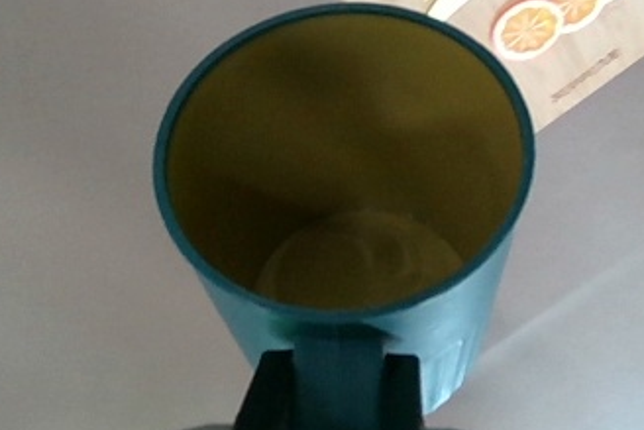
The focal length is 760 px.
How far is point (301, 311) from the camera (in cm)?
14.0
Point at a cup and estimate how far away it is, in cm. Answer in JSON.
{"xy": [346, 150], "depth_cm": 22.3}
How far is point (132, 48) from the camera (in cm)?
52.6
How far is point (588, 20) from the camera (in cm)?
61.7
